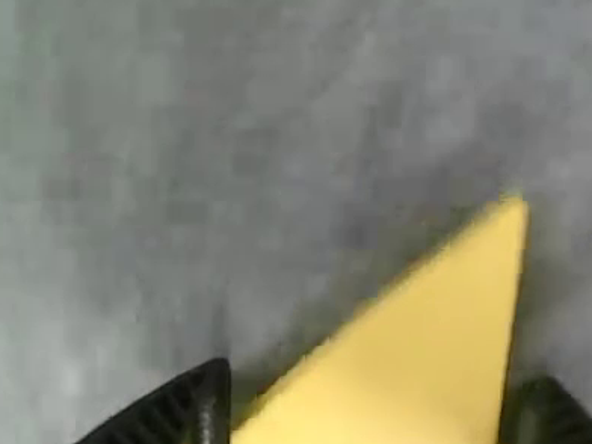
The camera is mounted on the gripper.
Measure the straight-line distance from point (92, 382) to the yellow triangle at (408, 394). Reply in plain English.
The vector from point (92, 382) to the yellow triangle at (408, 394) has a length of 5.7cm.
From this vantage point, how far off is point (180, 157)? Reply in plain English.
From the look of it, point (180, 157) is 10.6cm from the camera.
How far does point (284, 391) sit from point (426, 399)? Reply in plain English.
The straight-line distance between point (426, 399) and point (284, 391) is 2.3cm.
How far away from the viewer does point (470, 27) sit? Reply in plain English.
The z-distance from the camera to point (470, 27) is 9.7cm.
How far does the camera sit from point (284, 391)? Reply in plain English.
The distance from the camera to point (284, 391) is 11.3cm.
